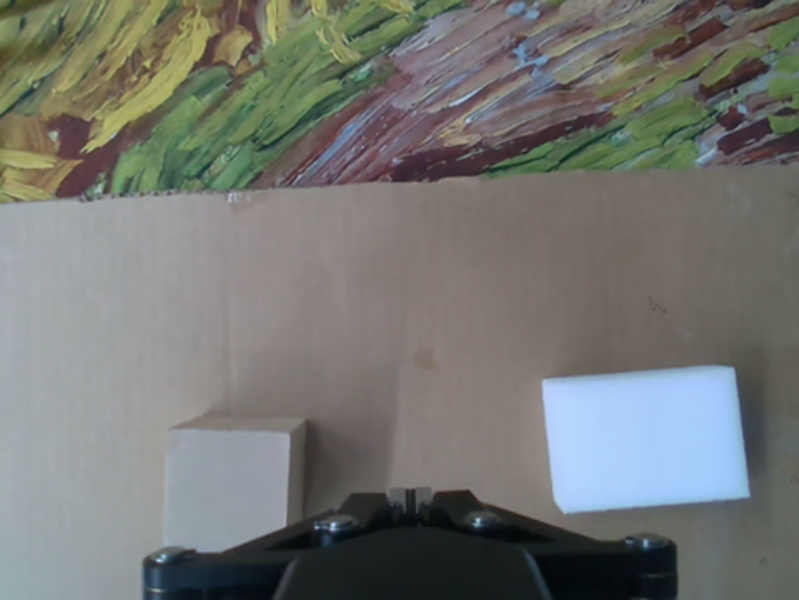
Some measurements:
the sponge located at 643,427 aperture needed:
2.7 inches
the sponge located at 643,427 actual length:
3.9 inches
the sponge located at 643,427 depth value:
15.7 inches
